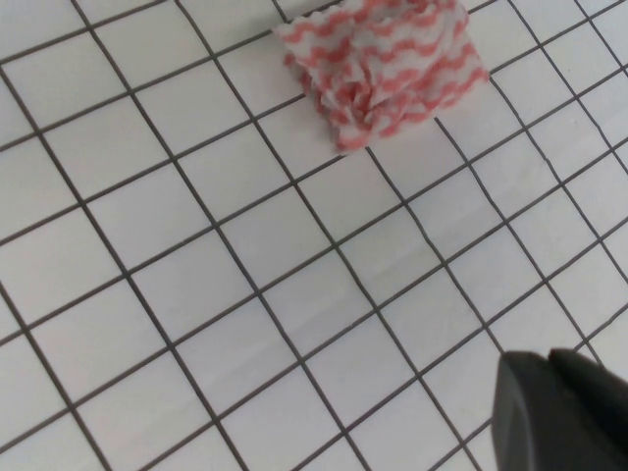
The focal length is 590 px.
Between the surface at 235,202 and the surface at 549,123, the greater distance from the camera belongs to the surface at 549,123.
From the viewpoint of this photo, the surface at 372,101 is 33.6 centimeters away.
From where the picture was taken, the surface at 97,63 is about 30.9 centimeters away.
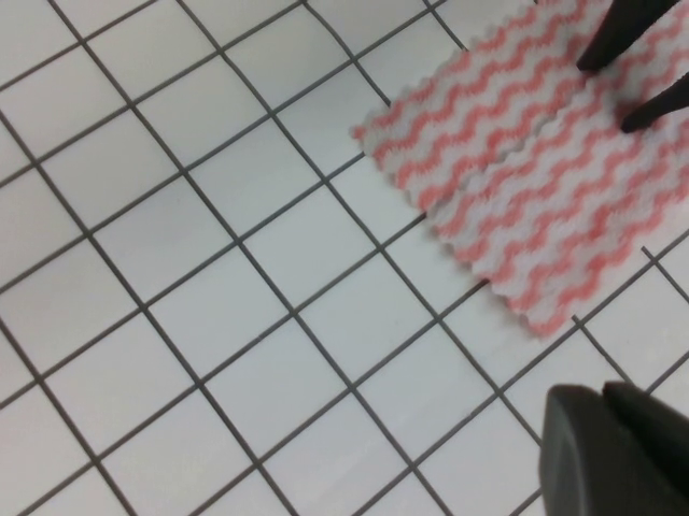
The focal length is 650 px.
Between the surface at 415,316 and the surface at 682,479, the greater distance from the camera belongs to the surface at 415,316.
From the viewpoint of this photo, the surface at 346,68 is 31.6 centimeters away.
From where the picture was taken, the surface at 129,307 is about 27.8 centimeters away.
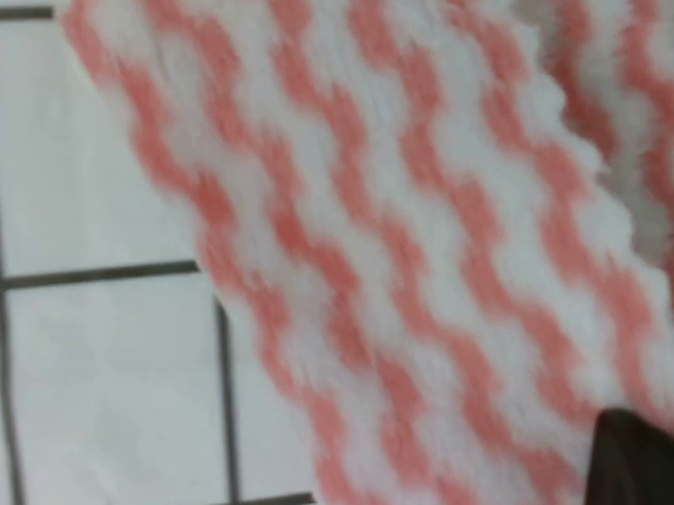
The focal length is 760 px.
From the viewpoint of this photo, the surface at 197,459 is 15.0 centimeters away.
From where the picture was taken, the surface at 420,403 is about 13.4 centimeters away.
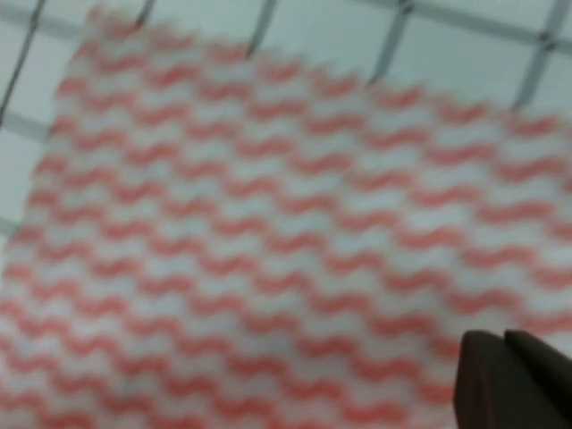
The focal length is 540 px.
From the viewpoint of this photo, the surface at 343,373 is 18.3 centimeters away.
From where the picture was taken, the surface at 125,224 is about 19.7 centimeters away.
